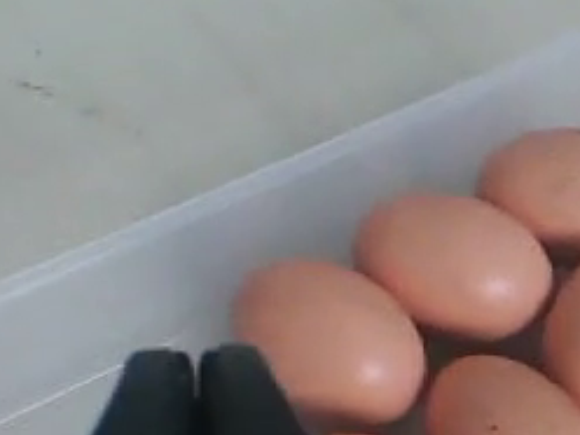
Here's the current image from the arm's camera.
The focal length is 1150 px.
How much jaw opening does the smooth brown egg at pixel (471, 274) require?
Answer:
About 5.5 cm
